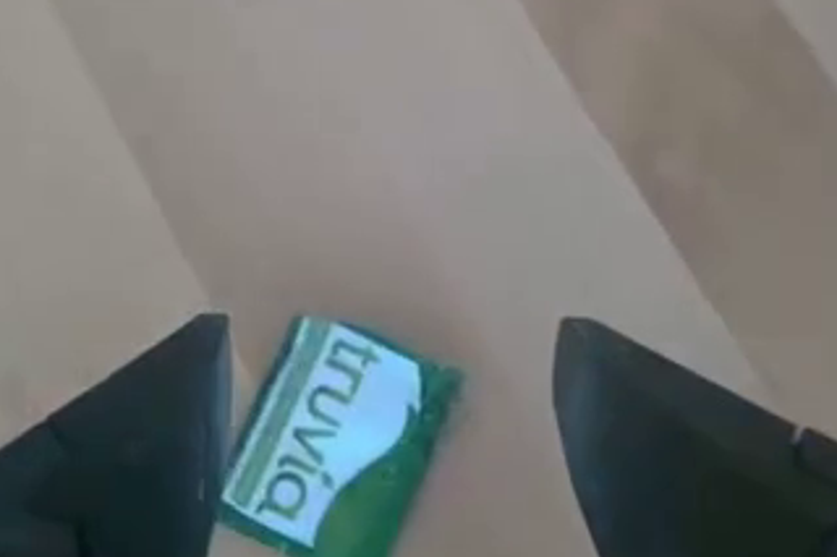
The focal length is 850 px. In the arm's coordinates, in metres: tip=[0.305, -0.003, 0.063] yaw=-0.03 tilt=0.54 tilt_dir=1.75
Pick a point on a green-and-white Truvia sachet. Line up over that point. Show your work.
Green-and-white Truvia sachet: pixel (338, 438)
Going straight down, the gripper lands at: (411, 369)
Error right in the image ≈ -0.015 m
Error up in the image ≈ -0.014 m
Image right, in the arm's axes = (cos(yaw), sin(yaw)) = (cos(-0.03), sin(-0.03)) = (1.000, -0.030)
Image up, in the arm's axes = (-sin(yaw), cos(yaw)) = (0.030, 1.000)
Move = error right × image right + error up × image up = -0.015 × (1.000, -0.030) + (-0.014) × (0.030, 1.000) = (-0.015, -0.014) m
Target = tip + move = (0.305, -0.003) + (-0.015, -0.014) = (0.290, -0.017) m
Length of the move = √((-0.015)² + (-0.014)²) = 0.021 m
Already lined up (within 0.02 m)? 0.021 ≥ 0.02, so no
